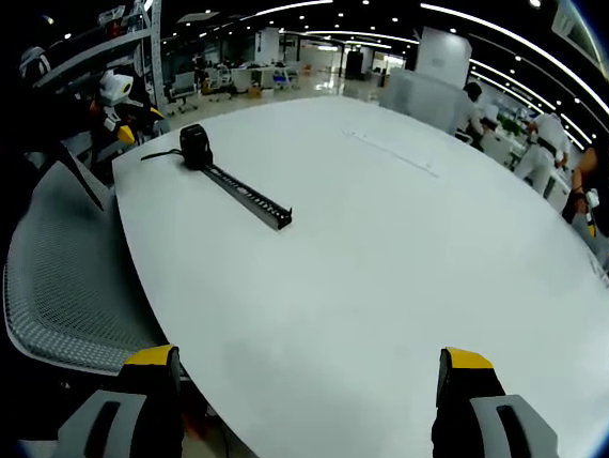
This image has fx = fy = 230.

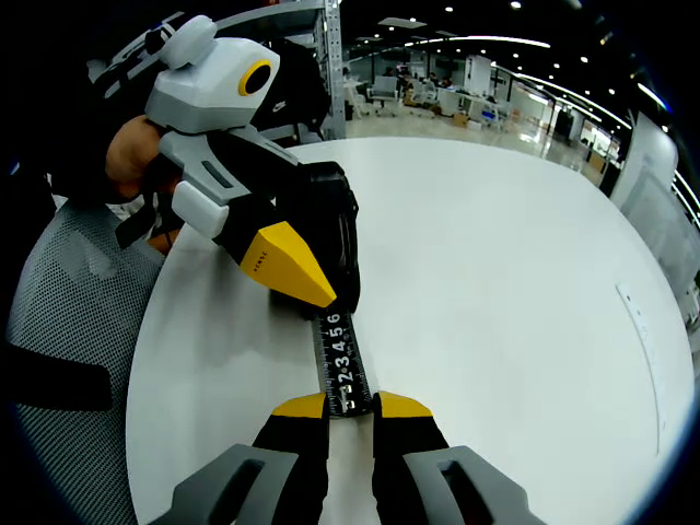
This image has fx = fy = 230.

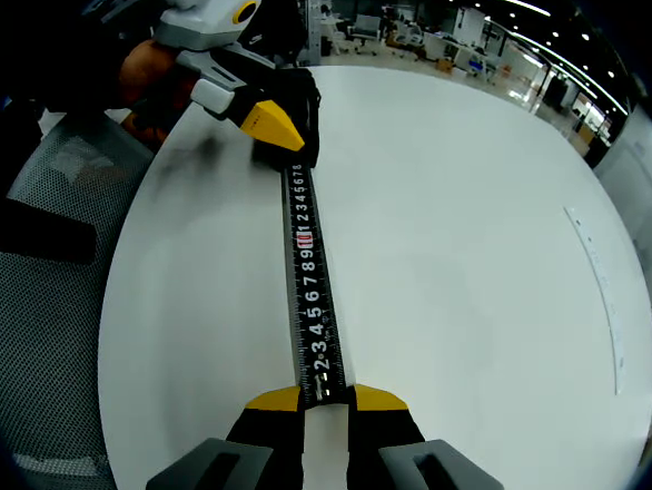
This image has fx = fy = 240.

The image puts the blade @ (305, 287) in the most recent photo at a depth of 0.129 m.
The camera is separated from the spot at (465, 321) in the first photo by 0.205 m.
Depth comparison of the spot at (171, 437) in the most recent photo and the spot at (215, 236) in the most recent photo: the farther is the spot at (215, 236) in the most recent photo.
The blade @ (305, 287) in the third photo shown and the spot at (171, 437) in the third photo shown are 0.144 m apart.
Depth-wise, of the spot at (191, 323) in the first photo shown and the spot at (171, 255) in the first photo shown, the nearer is the spot at (191, 323) in the first photo shown.
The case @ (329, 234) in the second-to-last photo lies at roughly 0.138 m from the camera.
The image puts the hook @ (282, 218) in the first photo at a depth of 0.296 m.
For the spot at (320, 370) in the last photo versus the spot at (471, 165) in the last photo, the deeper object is the spot at (471, 165) in the last photo.
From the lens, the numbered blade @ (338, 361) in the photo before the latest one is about 0.117 m away.
